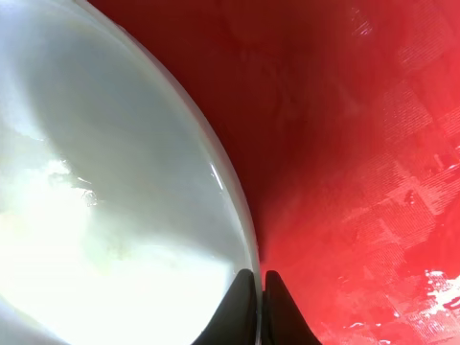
Seen through the back of a slide of this image, which side holds the plate at [69, 193], left or right? Return JSON.
Answer:
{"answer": "right"}
If you stood in front of the camera facing into its lens, which hand would be on the side of the tray at [413, 144]: left or right? Return JSON.
Answer:
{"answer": "left"}
To move the tray at [413, 144] toward the frame edge it is already nearest, should the wrist yaw right or left? Return JSON.
Answer:
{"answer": "left"}
